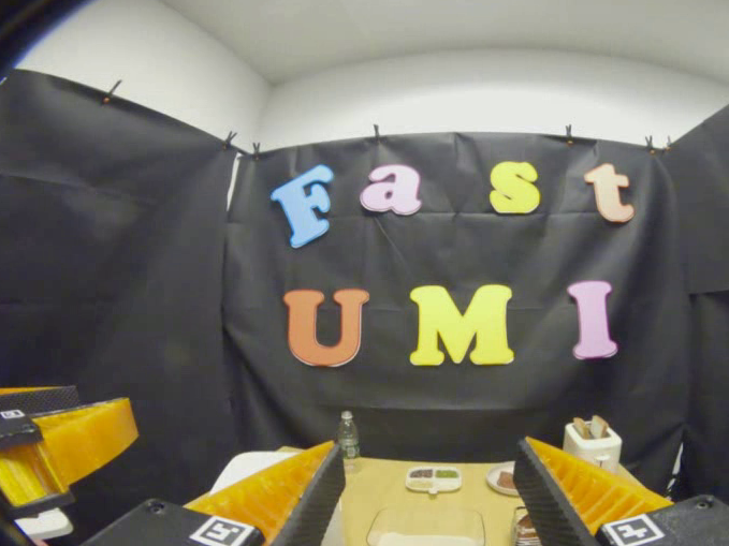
est. distance the spot at pixel 600,105 to the plate seen at 502,477: 2098 mm
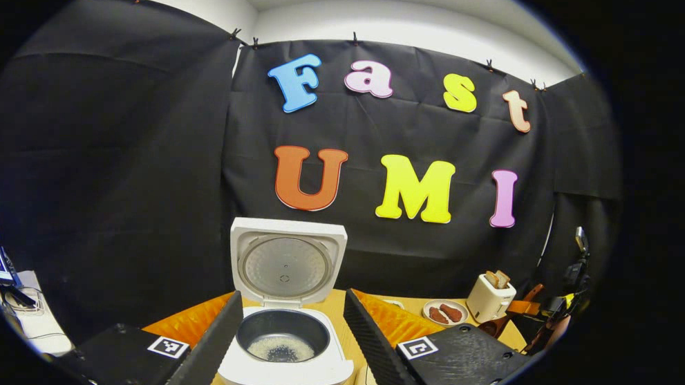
est. distance the spot at pixel 338,253 to the spot at pixel 199,202: 681 mm
